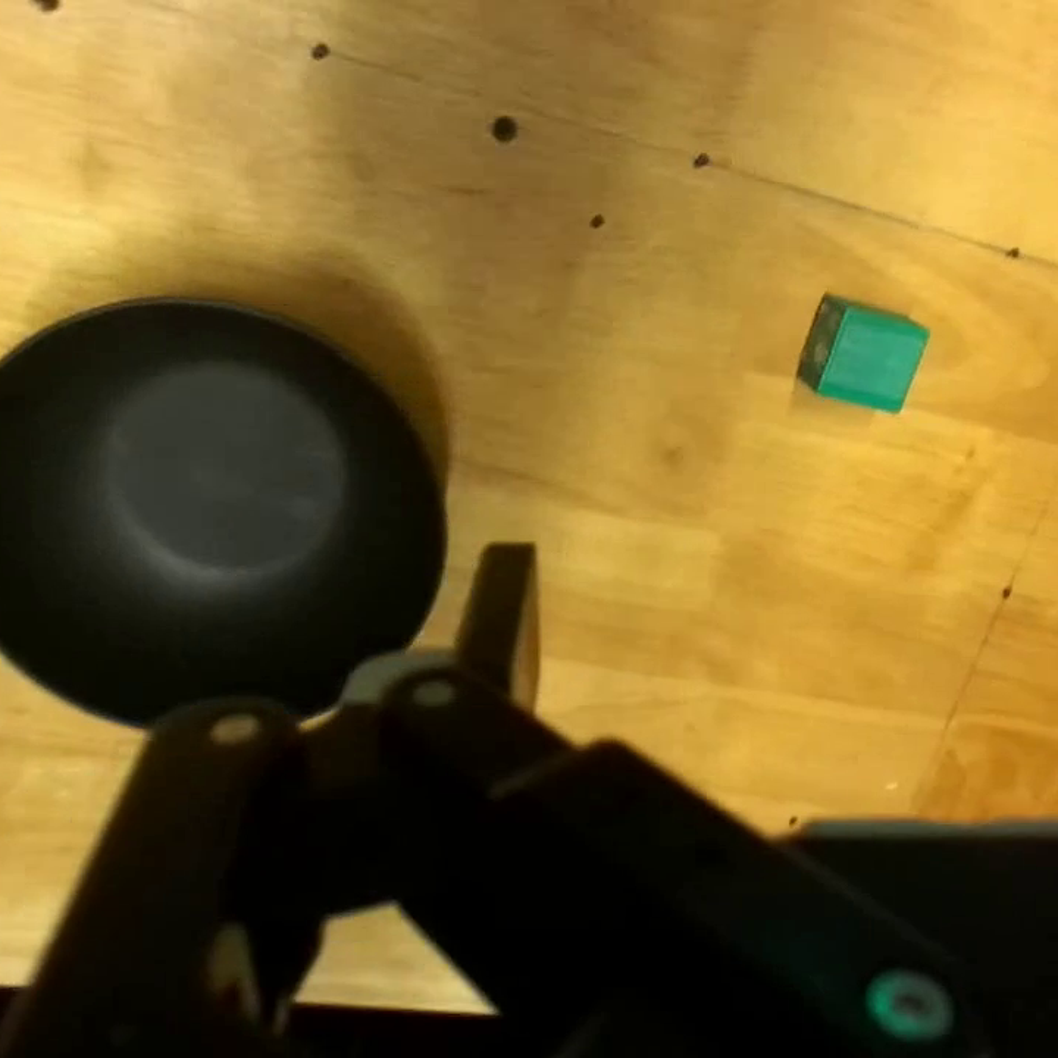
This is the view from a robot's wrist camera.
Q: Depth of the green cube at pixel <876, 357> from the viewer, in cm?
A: In camera coordinates, the green cube at pixel <876, 357> has a depth of 43.8 cm.
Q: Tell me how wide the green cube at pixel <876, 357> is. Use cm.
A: The breadth of the green cube at pixel <876, 357> is about 4.7 cm.
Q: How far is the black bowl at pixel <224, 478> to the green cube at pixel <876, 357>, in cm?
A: A string stretched from the black bowl at pixel <224, 478> to the green cube at pixel <876, 357> would measure 26.7 cm.
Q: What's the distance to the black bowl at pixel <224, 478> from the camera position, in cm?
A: The range from the camera to the black bowl at pixel <224, 478> is 43.0 cm.
